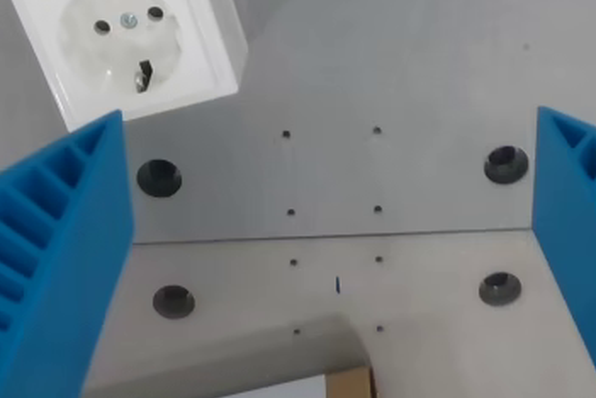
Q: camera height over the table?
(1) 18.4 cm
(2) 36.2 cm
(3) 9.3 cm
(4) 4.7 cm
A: (2)
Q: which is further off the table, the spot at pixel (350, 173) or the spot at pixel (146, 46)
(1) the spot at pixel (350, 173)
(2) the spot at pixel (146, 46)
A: (2)
